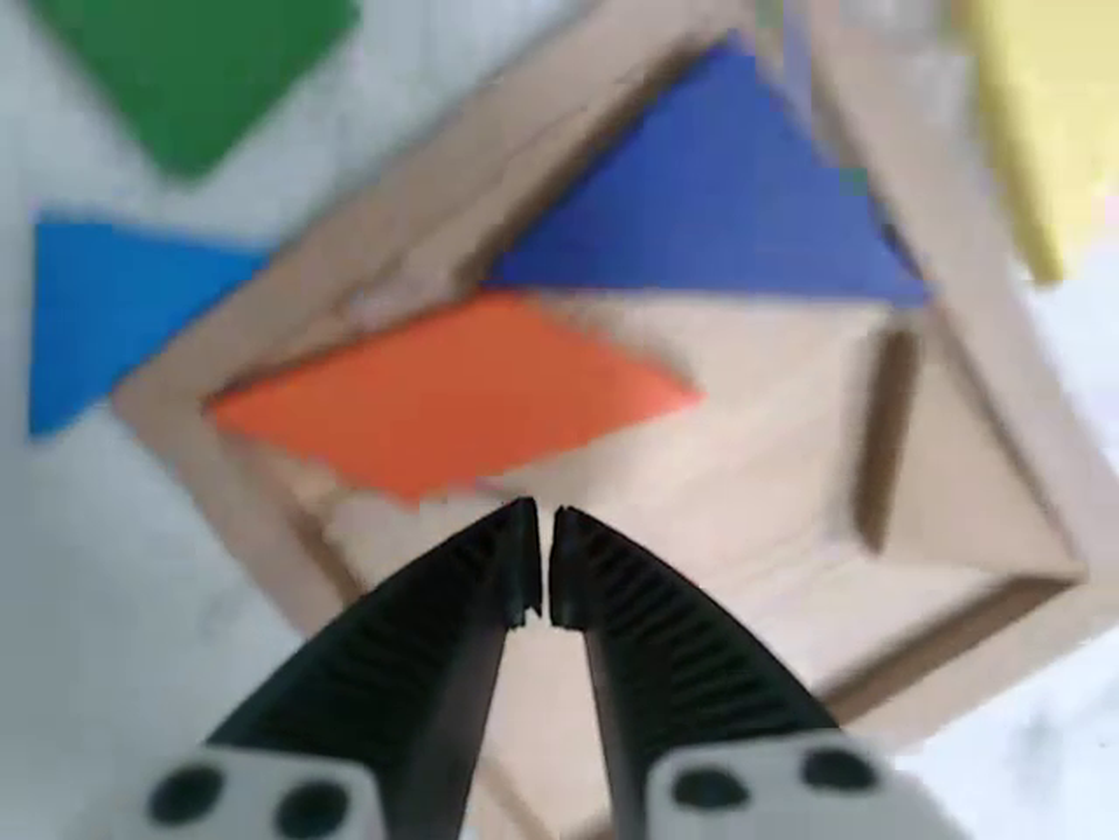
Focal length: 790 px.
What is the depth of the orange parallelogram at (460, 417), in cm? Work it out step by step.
True span ~ 2.8 cm
Edge pixels: (425, 317), (481, 478)
Span in the image = sqrt((481 - 425)**2 + (478 - 317)**2) = 170 px
Depth = focal length * true span / span in the image = 790 * 2.8 / 170 = 13.0 cm
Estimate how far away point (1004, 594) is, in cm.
13.3
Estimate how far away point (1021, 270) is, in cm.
12.3
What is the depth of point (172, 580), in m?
0.14
